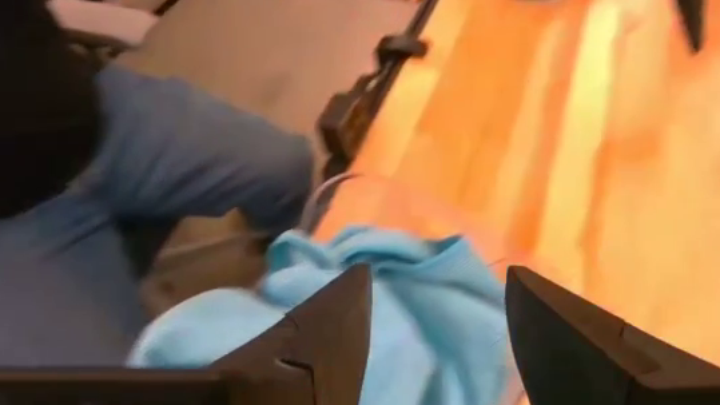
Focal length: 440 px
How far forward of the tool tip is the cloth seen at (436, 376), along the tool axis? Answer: about 80 mm
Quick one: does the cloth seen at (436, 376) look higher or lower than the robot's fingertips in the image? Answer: lower
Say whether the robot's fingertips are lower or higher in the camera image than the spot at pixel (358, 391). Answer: higher
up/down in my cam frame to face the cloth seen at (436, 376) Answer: down
